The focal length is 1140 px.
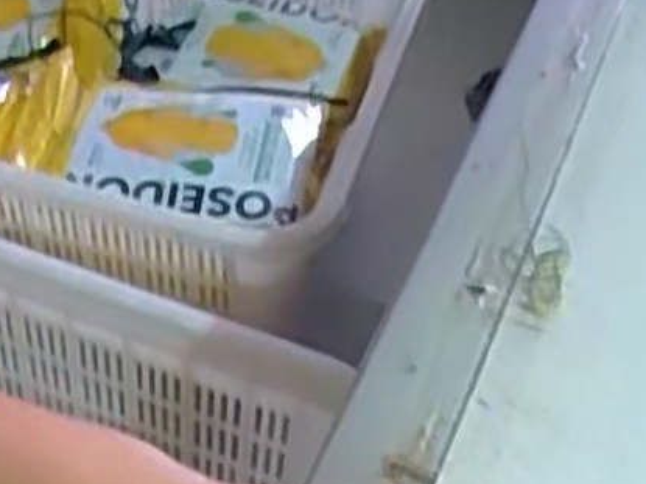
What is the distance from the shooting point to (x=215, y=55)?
146.1 cm

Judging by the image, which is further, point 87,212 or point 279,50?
point 279,50

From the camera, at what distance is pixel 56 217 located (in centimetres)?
122.7

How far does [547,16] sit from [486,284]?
8.52 inches

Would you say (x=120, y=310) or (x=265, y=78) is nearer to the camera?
(x=120, y=310)

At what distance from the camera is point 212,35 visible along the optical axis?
1.490 m

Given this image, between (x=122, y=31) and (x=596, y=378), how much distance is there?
1.071 m

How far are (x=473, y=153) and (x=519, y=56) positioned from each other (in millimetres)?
90

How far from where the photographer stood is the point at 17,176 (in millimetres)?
1202

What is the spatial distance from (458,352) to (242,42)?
1.009 meters

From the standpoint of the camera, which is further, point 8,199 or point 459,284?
point 8,199

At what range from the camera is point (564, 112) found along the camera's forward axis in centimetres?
66.0

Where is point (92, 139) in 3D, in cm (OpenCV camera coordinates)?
(-27.0, -12.0, 132.2)

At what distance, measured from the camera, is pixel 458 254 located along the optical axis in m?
0.591

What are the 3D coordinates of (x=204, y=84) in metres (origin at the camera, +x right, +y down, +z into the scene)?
(-0.150, -0.199, 1.432)

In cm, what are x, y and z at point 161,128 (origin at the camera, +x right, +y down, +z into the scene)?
(-19.0, -13.3, 132.5)

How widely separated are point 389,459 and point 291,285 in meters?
0.748

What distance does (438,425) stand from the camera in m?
0.527

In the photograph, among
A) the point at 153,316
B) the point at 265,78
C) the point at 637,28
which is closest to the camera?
the point at 637,28

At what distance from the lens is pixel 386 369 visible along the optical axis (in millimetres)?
540

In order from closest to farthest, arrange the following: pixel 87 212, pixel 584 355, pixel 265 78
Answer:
pixel 584 355 < pixel 87 212 < pixel 265 78

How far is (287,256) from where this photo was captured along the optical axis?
1195mm

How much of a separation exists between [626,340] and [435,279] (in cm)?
9.4
